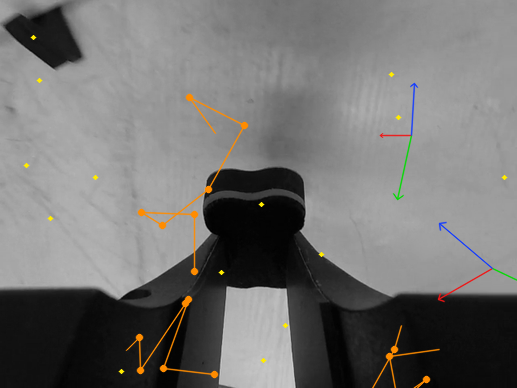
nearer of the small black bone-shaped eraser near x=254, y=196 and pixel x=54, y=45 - The small black bone-shaped eraser near x=254, y=196
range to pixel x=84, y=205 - 25 cm
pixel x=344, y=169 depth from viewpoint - 20 cm
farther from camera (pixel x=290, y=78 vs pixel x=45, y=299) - Pixel x=290, y=78
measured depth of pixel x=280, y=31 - 18 cm
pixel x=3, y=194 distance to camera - 26 cm
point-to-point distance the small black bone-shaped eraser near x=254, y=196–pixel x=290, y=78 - 10 cm
